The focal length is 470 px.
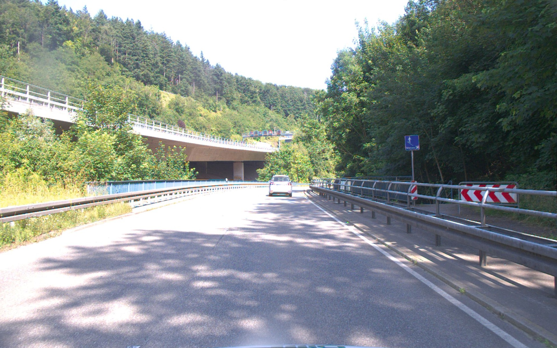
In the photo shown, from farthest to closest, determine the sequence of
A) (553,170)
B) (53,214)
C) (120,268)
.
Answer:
1. (553,170)
2. (53,214)
3. (120,268)

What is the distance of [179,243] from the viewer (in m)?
10.3

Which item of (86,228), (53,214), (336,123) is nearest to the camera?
(53,214)

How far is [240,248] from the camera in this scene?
965 cm

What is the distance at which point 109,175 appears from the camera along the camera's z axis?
2172cm

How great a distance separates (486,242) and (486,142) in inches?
559

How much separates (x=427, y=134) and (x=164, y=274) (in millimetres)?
19850

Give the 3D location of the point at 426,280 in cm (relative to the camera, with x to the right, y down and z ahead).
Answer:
(208, 151, 681)

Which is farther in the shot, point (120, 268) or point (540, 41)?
point (540, 41)

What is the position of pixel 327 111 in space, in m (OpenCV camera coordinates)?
(4.40, -5.65, 46.83)

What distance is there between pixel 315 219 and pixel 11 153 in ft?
37.8

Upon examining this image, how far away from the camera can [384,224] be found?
13465 millimetres

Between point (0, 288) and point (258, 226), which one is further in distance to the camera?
point (258, 226)

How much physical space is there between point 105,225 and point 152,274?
7.15 m

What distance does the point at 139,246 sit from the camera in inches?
383

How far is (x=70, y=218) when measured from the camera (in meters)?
12.7

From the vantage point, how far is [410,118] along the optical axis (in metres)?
24.2

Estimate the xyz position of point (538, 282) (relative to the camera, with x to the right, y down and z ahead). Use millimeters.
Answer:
(3446, 1423, 6310)

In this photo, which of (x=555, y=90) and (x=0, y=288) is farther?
(x=555, y=90)

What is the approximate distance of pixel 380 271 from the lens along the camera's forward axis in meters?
7.36

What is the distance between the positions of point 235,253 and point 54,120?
1016 inches

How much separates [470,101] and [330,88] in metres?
27.7

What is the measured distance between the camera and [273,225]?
1391cm
